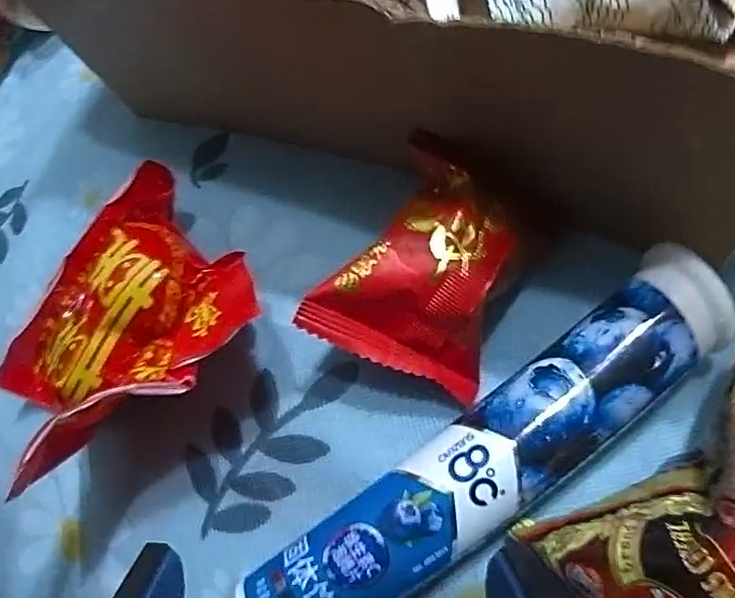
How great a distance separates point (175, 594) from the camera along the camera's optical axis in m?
0.10

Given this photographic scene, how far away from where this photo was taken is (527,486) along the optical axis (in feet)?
0.40

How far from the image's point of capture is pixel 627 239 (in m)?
0.16

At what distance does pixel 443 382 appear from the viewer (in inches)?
5.79

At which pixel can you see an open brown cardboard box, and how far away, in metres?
(441, 77), 0.121 metres

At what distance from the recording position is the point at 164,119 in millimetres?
221

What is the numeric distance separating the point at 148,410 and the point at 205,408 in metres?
0.02

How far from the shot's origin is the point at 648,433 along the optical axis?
14.2cm

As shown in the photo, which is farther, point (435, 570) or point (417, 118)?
point (417, 118)

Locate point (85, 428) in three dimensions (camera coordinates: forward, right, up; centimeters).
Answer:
(14.5, -7.9, -3.4)

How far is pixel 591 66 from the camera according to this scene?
0.10m

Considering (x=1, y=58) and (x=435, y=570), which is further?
(x=1, y=58)

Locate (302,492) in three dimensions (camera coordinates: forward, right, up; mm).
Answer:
(156, -18, -55)

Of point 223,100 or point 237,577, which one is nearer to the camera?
point 237,577

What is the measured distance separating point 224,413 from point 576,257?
0.383 feet

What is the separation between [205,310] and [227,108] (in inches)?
3.23

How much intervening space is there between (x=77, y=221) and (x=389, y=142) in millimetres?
133

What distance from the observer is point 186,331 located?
0.474 feet
